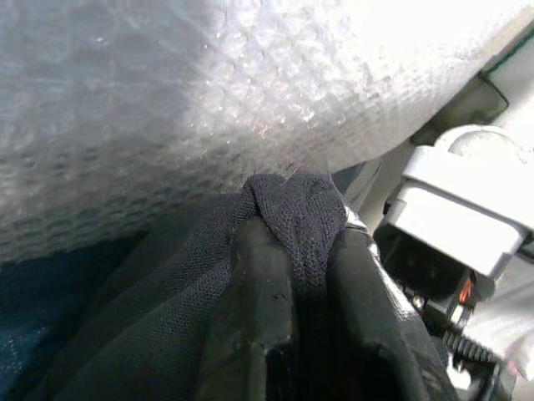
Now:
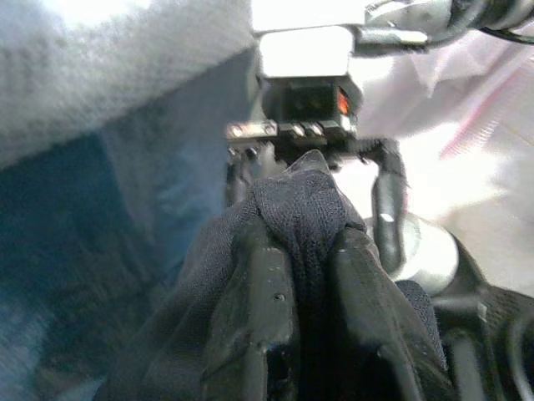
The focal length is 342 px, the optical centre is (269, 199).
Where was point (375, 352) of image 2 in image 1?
on the gripper
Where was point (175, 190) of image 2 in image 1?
hidden
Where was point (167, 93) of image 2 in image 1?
hidden
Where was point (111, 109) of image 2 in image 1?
hidden
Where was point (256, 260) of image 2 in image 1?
on the gripper
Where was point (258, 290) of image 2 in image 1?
on the gripper
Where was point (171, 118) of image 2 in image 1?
hidden
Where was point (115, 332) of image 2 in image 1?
out of view
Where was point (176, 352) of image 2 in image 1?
on the gripper
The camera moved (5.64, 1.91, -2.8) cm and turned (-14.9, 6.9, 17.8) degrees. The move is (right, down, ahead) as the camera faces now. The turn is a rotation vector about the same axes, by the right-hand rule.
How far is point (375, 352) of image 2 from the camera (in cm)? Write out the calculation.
Match in image 1: it moves with the camera, so can't triangulate
Depth ~ 5.5 cm
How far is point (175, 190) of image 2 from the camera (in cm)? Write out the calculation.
Match in image 1: hidden, so can't triangulate
Depth ~ 33.3 cm
